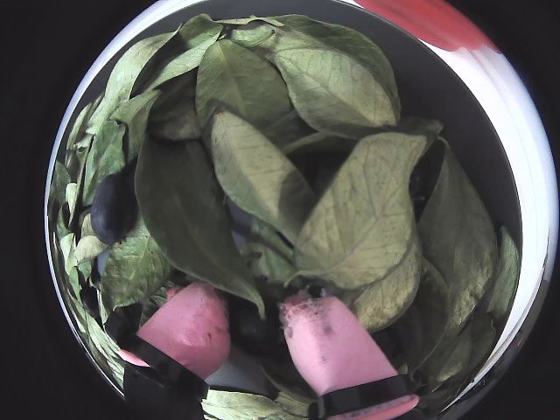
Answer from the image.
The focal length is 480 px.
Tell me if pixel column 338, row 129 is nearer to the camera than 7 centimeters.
No

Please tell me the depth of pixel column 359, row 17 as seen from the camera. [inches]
5.1 inches

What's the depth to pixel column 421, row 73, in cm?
13.1 centimeters

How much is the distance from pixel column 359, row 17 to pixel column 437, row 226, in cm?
6.4 centimeters

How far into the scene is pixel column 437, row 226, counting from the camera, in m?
0.125 meters

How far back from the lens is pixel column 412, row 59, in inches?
5.1 inches

